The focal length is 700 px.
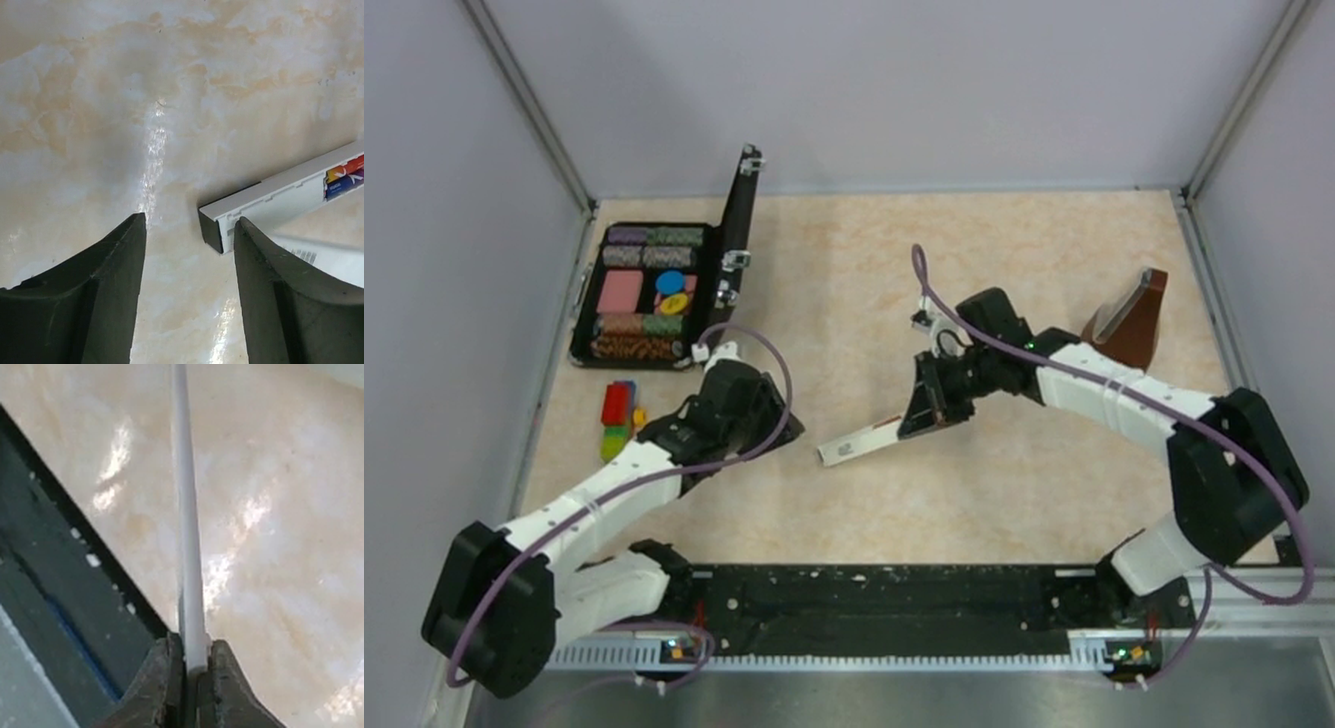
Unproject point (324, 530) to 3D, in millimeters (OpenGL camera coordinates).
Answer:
(51, 5, -247)

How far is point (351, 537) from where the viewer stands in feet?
0.78

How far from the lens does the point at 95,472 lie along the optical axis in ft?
1.14

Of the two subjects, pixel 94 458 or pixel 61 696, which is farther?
pixel 61 696

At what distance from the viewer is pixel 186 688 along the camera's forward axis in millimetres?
119

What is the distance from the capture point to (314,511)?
0.25 meters

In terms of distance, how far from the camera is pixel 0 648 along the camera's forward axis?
48.7 cm

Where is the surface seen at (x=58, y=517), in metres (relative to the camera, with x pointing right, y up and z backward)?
(-0.067, 0.015, -0.385)

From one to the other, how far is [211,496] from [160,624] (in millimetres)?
85

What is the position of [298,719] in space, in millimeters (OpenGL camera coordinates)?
(49, -72, -287)

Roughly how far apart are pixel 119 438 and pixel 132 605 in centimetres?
8.5

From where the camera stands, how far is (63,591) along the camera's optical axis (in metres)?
0.40

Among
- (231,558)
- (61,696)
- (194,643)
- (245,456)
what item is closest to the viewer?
(194,643)

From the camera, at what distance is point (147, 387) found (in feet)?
0.98

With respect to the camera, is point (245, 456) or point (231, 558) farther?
point (231, 558)

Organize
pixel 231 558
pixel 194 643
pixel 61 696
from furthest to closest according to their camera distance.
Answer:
pixel 61 696 → pixel 231 558 → pixel 194 643

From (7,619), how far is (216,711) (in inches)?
15.14

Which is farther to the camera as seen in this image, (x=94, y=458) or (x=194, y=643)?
(x=94, y=458)

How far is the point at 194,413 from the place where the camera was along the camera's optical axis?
281 millimetres

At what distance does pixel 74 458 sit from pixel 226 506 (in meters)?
0.11

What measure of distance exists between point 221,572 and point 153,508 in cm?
4.7

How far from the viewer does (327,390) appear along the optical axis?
0.751 ft

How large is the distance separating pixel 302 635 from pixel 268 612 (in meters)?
0.02
